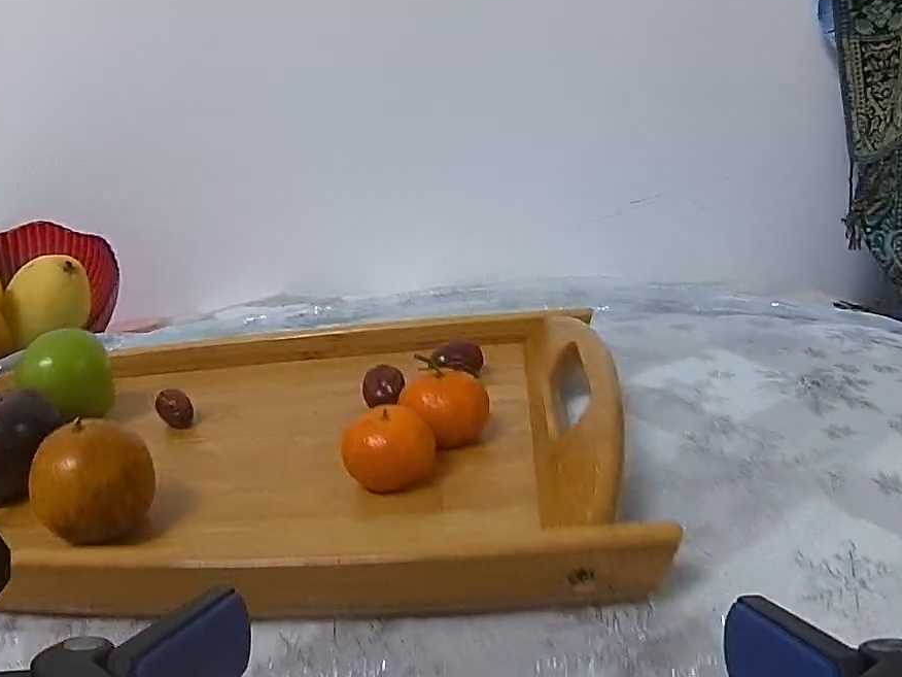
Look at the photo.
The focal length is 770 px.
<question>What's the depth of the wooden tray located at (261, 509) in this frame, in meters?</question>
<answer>approx. 0.303m</answer>
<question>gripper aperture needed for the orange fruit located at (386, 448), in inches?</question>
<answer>approx. 1.5in</answer>
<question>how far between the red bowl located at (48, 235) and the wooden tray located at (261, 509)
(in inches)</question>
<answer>approx. 20.5in</answer>
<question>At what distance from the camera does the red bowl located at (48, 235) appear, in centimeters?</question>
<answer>approx. 64.4cm</answer>
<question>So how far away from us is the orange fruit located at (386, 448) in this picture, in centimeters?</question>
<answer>approx. 29.8cm</answer>
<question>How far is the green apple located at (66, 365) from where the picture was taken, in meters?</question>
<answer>approx. 0.369m</answer>
